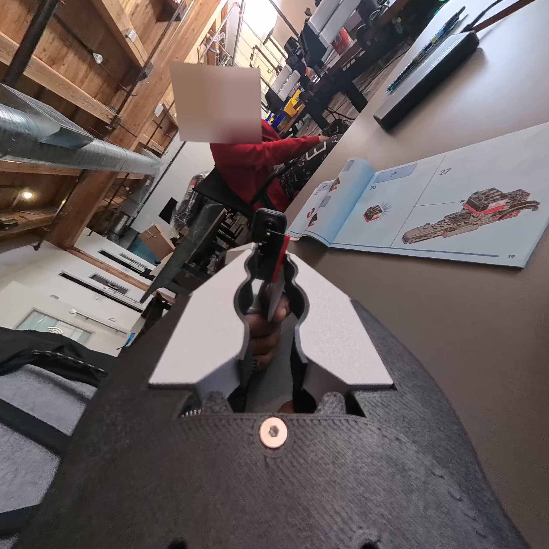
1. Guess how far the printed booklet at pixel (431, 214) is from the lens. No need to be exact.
214 mm.
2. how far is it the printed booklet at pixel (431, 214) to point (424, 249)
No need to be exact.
40 mm.
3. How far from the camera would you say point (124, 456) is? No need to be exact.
46 mm.
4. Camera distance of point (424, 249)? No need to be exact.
199 mm.
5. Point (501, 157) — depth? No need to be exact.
188 mm.
